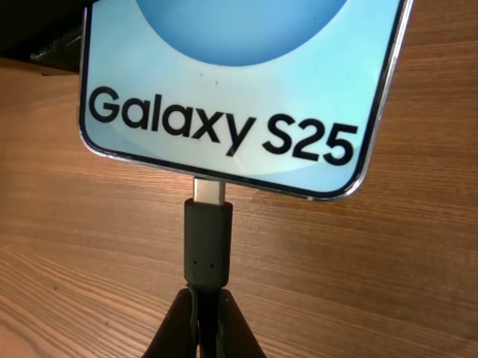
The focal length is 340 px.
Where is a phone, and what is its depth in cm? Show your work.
Pixel: (230, 91)
Opposite edges: (80, 99), (385, 99)
Span in pixels = 385 - 80 = 305 px
Real span ≈ 7.1 cm
Distance = focal length · real span / span in pixels = 340 · 7.1 / 305 = 7.9 cm
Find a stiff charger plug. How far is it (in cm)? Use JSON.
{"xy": [209, 239], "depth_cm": 8.6}
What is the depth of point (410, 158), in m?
0.28
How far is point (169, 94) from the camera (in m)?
0.08
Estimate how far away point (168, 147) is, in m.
0.08
